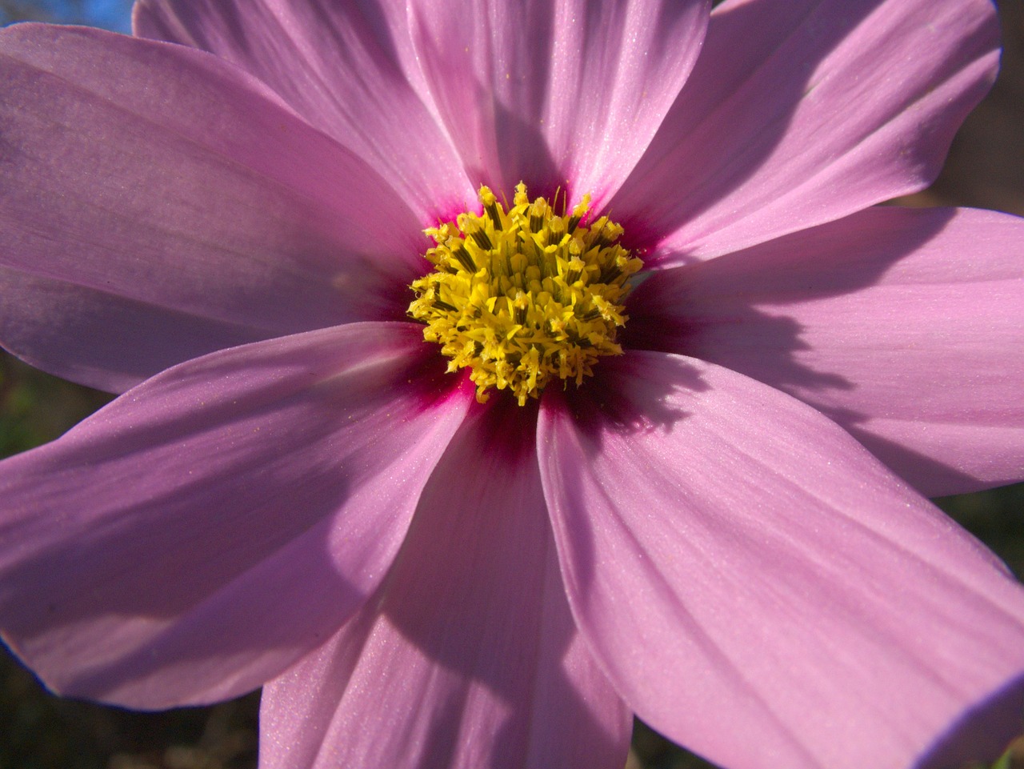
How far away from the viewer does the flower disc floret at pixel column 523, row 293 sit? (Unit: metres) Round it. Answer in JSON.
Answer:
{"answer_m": 0.08}
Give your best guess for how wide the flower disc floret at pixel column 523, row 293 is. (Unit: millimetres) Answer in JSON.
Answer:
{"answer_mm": 16}
